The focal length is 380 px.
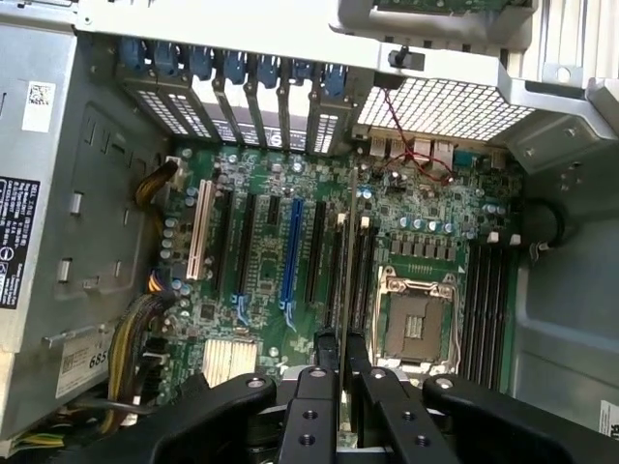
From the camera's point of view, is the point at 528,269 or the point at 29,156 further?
the point at 528,269

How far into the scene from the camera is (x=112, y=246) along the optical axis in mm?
263

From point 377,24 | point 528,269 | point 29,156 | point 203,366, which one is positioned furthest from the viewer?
point 377,24

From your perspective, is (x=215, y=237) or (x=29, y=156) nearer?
(x=29, y=156)

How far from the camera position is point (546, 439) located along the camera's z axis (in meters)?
0.08

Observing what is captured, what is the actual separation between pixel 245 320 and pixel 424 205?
0.19m

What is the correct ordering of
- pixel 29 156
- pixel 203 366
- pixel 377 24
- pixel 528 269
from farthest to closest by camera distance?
pixel 377 24, pixel 528 269, pixel 203 366, pixel 29 156

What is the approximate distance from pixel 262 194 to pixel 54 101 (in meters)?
0.18

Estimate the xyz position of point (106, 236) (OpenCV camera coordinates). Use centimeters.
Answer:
(-13.5, 0.0, 25.4)

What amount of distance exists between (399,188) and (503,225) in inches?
4.10

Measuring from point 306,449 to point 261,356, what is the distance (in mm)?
268

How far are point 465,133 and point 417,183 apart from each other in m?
0.06

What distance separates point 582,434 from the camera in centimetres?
7.8

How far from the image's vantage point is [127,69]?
23.2cm

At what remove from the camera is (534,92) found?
21.9 centimetres

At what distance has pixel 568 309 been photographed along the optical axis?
284 millimetres

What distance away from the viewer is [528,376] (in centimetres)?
31.7

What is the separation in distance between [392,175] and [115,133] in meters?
0.22

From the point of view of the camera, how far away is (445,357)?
335 millimetres

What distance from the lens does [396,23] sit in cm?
37.3

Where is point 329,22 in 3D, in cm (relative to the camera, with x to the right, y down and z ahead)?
(2.0, -21.2, 37.5)

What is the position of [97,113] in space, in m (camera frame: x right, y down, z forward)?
(-0.125, -0.072, 0.222)

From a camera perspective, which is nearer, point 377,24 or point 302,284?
point 302,284
